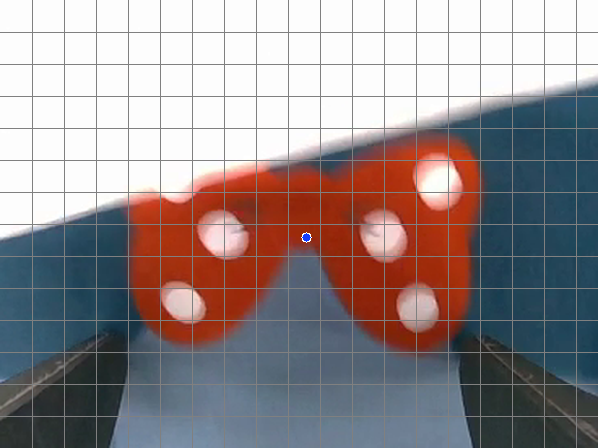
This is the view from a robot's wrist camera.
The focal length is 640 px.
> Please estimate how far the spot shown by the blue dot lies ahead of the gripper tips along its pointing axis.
roughly 1 cm
